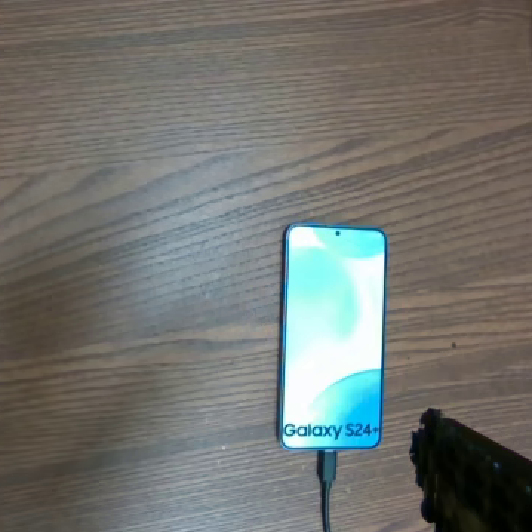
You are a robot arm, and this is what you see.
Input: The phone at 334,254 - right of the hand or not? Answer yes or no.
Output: Yes
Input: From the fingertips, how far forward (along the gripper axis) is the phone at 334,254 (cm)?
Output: 23.9
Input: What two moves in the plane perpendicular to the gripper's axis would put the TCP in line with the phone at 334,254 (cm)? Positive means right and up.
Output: [9.8, -6.9]
